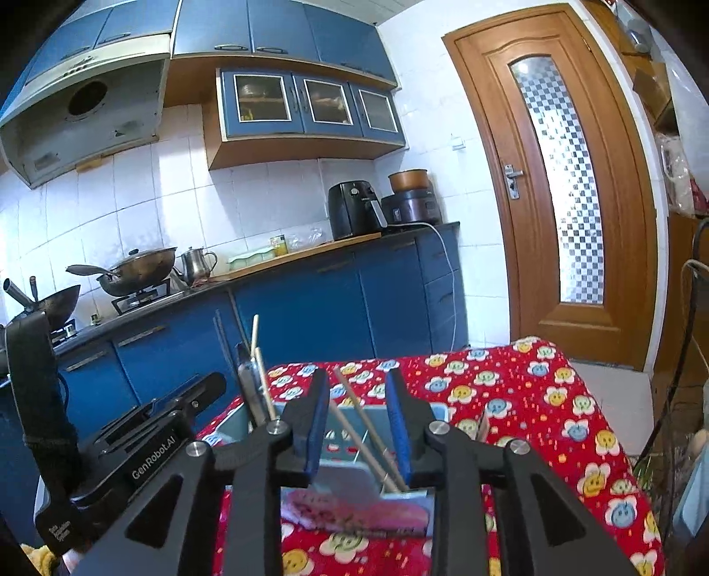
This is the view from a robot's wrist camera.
As seen in the photo, which lies farther from the camera: pixel 395,207 or the wooden door at 567,185?
Answer:
pixel 395,207
Pixel 202,103 vs pixel 532,430: is the first one nearer the camera? (yes/no)
Answer:
no
Estimate the camera's range to pixel 174,229.
Answer:
roughly 97.2cm
Estimate depth: pixel 193,231.
Answer:
roughly 103.1cm
Give me the depth of pixel 228,177.
Answer:
roughly 110.1cm
Give me the depth of pixel 367,110.
Answer:
roughly 121.6cm
